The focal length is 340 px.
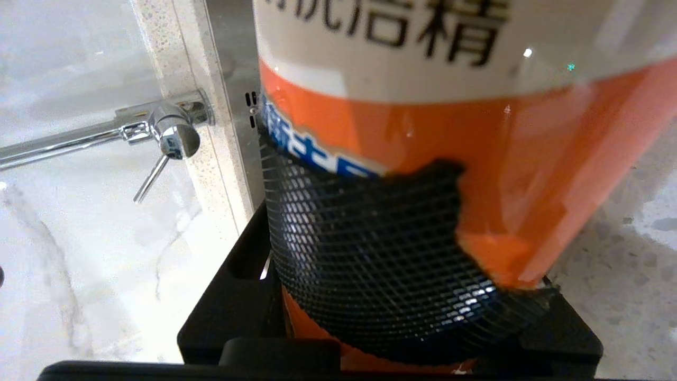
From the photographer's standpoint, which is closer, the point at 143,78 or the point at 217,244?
the point at 143,78

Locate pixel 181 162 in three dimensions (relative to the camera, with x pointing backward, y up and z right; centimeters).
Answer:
(-53.7, 5.0, -24.6)

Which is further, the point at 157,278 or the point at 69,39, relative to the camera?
the point at 157,278

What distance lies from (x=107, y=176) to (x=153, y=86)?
0.15 meters

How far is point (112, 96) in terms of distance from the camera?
1.416 ft

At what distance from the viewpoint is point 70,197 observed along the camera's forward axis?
471mm

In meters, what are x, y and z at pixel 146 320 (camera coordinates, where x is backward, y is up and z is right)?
(-0.653, -0.242, -0.368)

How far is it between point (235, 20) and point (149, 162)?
257mm

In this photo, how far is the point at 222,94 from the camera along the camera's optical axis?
0.42 meters

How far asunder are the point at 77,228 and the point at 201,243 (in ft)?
0.64

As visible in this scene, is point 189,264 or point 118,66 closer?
point 118,66

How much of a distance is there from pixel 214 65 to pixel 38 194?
29.4 cm

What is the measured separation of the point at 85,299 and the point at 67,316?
36mm

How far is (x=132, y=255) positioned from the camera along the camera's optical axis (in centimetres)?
56.9

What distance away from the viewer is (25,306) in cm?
50.8

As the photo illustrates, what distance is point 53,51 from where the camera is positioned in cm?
38.9

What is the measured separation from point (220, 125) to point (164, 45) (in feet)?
0.38

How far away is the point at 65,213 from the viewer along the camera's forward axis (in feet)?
1.57

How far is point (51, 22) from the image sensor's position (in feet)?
1.24

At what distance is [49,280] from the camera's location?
508mm

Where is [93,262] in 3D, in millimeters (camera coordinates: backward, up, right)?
(-535, -107, -385)
